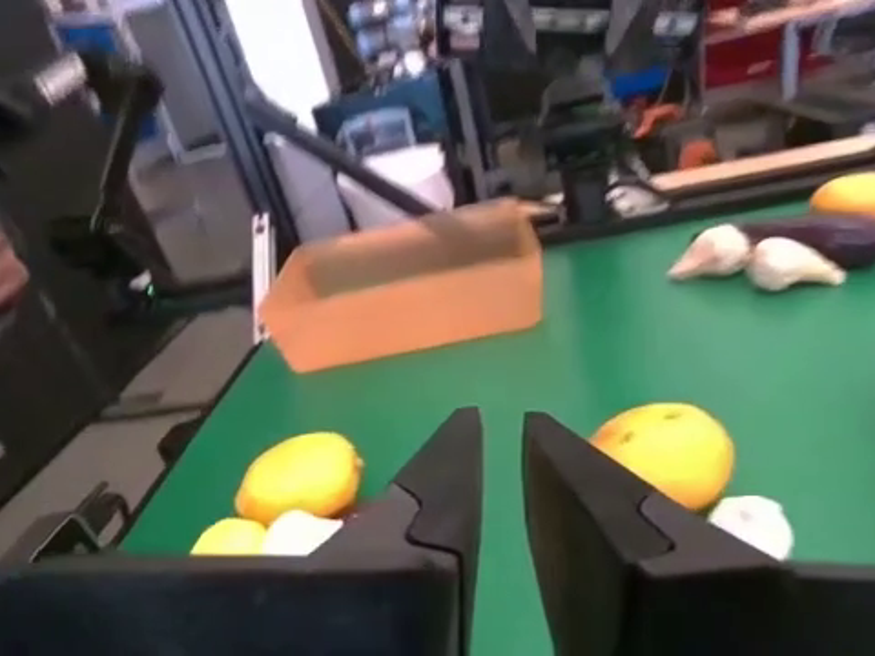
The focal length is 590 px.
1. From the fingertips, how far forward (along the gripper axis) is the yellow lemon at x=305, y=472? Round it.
Approx. 20 cm
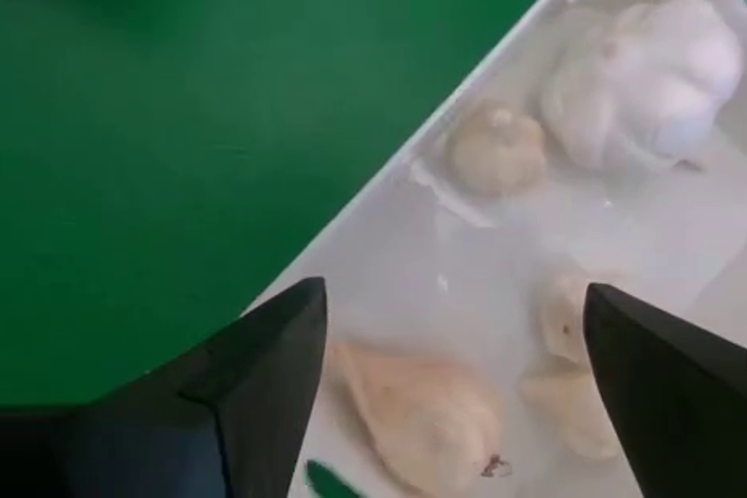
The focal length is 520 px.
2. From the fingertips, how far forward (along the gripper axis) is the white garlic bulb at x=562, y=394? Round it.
Approx. 7 cm
